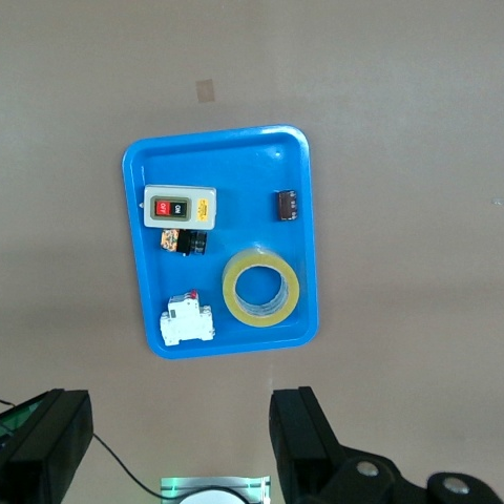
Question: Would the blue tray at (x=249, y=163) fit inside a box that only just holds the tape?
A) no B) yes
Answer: A

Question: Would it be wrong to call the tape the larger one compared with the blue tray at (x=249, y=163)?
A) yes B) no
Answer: A

